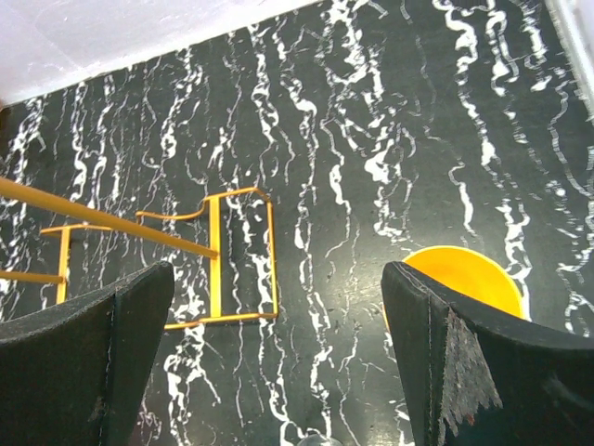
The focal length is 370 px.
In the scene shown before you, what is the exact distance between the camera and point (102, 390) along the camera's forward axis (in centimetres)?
9.2

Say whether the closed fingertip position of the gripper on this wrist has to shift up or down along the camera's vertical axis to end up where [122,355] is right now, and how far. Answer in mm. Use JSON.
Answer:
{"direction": "down", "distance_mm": 20}

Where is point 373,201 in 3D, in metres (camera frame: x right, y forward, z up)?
(0.091, 0.440, 0.030)

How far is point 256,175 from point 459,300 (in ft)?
1.378

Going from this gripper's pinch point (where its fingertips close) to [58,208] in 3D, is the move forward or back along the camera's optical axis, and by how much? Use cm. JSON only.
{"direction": "forward", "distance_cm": 8.6}

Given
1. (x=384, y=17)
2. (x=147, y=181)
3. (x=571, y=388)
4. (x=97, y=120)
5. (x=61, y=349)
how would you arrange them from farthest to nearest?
(x=97, y=120) > (x=147, y=181) > (x=384, y=17) > (x=61, y=349) > (x=571, y=388)

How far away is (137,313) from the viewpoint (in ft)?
0.371

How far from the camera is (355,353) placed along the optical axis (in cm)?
40.0

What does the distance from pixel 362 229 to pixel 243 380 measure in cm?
22.7

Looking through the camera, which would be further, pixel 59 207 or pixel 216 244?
pixel 216 244

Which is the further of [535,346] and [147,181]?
[147,181]

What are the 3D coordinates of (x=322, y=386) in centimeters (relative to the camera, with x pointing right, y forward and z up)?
(2.7, 40.1, -17.7)

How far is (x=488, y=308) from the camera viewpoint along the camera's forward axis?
0.094 metres

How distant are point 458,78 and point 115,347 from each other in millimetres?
481

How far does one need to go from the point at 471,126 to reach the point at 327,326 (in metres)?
0.288

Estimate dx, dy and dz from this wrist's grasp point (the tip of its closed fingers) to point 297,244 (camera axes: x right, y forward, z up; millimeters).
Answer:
(8, 304, -6)

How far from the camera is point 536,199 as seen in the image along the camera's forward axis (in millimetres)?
388

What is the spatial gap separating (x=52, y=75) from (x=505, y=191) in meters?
0.764

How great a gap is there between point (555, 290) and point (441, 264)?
6.52 inches

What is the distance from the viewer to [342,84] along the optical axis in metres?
0.495

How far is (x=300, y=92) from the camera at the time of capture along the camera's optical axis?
512 mm

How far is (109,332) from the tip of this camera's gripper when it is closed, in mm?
69

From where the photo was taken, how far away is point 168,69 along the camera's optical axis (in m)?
0.600

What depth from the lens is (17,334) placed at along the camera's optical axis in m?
0.071

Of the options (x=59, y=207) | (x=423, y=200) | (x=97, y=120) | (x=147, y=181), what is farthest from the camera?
(x=97, y=120)

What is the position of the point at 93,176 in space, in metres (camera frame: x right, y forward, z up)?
(-0.330, 0.584, 0.081)

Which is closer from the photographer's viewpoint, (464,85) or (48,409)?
(48,409)
